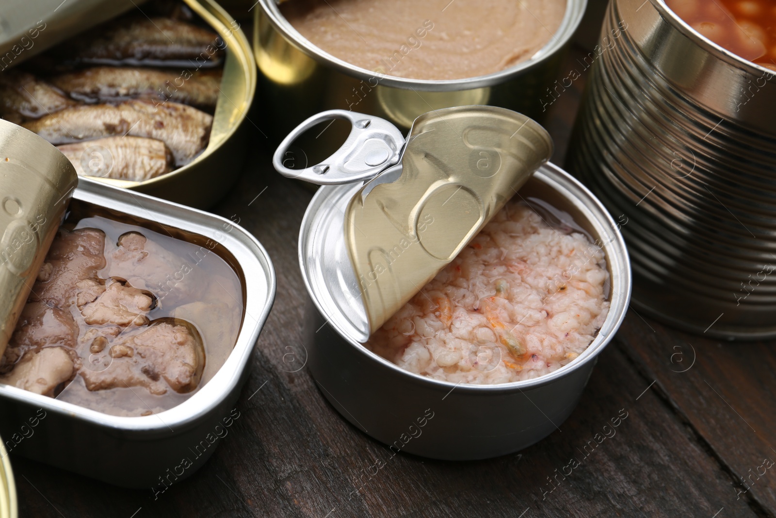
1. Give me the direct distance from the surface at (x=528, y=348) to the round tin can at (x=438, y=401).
1.1 inches
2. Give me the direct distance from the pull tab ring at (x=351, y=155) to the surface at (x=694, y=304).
4.4 inches
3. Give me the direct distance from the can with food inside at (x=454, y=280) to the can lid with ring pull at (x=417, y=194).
1.1 inches
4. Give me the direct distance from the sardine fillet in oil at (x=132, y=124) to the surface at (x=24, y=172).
2.6 inches
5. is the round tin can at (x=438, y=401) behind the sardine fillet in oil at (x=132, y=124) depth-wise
no
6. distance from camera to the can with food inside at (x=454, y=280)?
10.8 inches, roughly.
